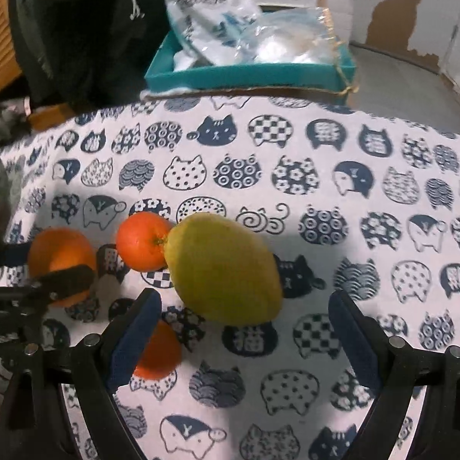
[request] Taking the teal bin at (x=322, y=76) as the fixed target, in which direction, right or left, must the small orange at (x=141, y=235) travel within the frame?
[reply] right
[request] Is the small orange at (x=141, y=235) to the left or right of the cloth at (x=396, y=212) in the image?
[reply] left
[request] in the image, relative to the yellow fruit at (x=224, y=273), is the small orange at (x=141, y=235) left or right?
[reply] left
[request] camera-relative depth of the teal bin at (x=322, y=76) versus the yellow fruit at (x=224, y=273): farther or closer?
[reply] farther
